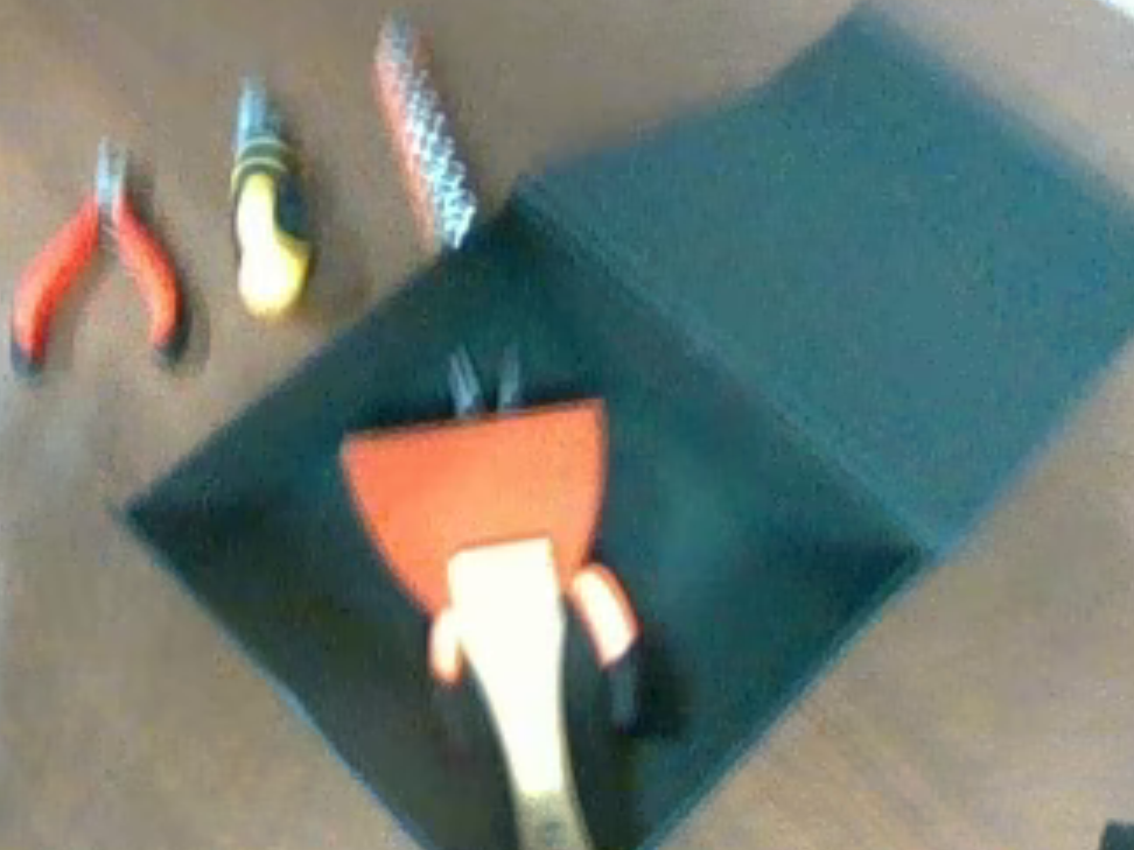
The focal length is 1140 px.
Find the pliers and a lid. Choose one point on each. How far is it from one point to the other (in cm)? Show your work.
Pliers: at (61, 260), depth ~ 48.1 cm
Lid: at (890, 253), depth ~ 48.2 cm
Difference across the image ~ 35.2 cm
Depth difference = 48.2 - 48.1 = 0.1 cm
Straight-line distance = sqrt(difference across the image**2 + depth difference**2) = sqrt(35.2**2 + 0.1**2) = 35.2 cm
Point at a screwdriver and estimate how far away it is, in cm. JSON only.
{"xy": [260, 187], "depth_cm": 48.2}
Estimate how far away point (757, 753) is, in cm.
41.9
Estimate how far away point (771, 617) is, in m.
0.44
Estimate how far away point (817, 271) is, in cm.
44.5
